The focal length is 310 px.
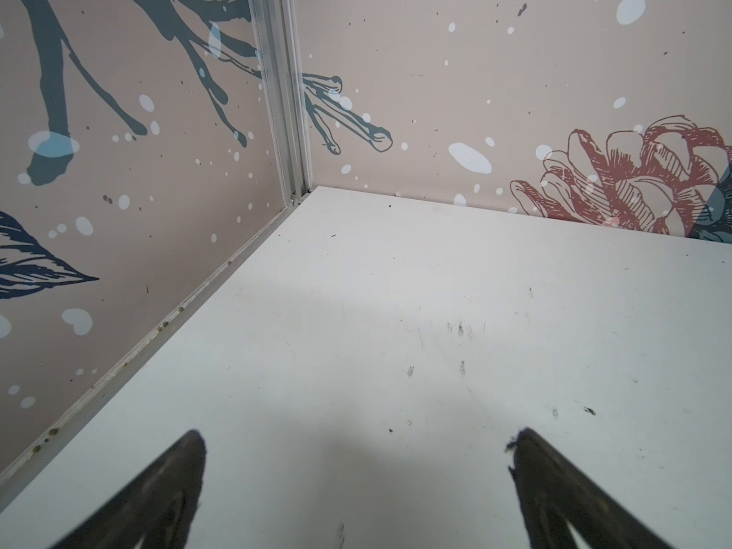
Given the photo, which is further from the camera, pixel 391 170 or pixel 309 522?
pixel 391 170

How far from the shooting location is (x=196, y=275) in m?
0.375

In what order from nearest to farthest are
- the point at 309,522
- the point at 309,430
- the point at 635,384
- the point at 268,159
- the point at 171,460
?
1. the point at 171,460
2. the point at 309,522
3. the point at 309,430
4. the point at 635,384
5. the point at 268,159

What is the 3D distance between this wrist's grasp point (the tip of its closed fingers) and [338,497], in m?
0.108

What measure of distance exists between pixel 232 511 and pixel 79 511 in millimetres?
87

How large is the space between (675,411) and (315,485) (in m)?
0.242

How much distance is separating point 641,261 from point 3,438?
0.589 metres

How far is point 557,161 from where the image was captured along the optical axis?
0.407m

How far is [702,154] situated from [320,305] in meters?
0.461

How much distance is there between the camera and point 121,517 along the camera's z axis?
63 mm

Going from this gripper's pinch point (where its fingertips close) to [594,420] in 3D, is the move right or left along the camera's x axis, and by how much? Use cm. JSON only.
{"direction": "right", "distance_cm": 15.3}

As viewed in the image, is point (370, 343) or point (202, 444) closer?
point (202, 444)

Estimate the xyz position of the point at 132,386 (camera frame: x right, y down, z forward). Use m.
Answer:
(-0.176, 0.079, 0.228)

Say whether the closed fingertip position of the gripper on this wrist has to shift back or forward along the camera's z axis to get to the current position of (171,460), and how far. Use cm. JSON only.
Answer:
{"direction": "back", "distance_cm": 1.8}

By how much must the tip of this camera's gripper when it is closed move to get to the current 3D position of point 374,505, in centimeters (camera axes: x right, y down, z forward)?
(0.7, 7.2, 7.9)

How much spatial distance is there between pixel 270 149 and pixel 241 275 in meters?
0.229

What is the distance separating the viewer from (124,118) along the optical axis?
26.6 cm

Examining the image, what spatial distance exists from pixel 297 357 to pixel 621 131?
439mm

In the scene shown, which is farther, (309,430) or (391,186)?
(391,186)

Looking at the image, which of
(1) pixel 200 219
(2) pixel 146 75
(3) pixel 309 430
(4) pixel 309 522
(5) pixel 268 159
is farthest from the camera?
(5) pixel 268 159

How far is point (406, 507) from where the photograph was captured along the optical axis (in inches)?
6.86

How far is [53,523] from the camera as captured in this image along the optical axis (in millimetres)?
167

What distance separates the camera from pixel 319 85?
17.29 inches

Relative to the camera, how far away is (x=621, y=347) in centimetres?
25.2

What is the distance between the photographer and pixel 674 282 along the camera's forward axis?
305 mm

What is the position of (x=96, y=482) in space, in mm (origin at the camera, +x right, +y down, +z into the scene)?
(-162, 117, 182)

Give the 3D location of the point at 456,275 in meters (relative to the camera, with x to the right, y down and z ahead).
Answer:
(0.092, 0.001, 0.318)
